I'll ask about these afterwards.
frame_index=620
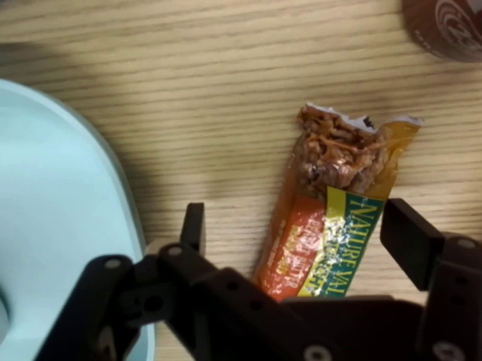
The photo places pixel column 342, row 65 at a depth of 164 millimeters.
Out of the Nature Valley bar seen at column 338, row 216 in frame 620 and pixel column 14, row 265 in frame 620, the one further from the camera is pixel column 14, row 265 in frame 620.
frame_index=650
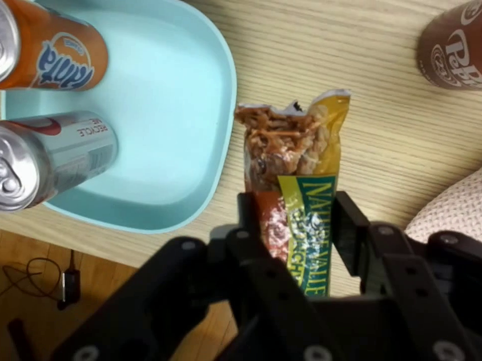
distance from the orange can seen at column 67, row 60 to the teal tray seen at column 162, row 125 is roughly 93 millimeters
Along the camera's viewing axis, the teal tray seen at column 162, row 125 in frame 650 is 311 millimeters out.
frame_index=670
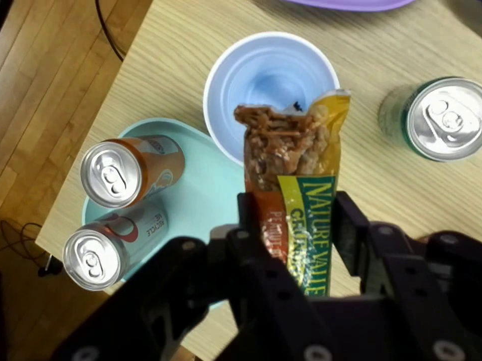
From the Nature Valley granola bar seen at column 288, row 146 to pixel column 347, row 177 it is 232 millimeters.
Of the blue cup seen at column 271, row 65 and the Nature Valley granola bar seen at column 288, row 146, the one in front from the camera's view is the Nature Valley granola bar.
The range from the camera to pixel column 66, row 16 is 1122 millimeters.
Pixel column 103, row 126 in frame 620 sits 178 millimeters from the camera.
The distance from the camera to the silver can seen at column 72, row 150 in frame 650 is 242 millimeters.
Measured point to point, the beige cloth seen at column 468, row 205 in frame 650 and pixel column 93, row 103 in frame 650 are 303 millimeters apart.
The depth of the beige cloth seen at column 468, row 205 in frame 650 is 269 millimeters.
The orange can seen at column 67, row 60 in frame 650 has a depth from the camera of 238 millimeters.
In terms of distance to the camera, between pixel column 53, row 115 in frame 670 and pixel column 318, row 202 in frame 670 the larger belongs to pixel column 53, row 115 in frame 670.
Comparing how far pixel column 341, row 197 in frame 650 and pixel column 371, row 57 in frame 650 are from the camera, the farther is pixel column 371, row 57 in frame 650.
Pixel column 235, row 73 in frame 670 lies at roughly 265 millimeters from the camera.
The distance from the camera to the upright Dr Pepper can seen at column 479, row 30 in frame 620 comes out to 109 millimeters.
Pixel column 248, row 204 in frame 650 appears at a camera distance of 154 millimeters.
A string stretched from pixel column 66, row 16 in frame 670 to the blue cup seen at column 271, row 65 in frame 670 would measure 1099 millimeters.
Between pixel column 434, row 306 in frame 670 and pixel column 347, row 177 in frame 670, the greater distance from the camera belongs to pixel column 347, row 177 in frame 670.
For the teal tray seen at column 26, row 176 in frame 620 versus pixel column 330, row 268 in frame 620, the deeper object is the teal tray seen at column 26, row 176 in frame 620.
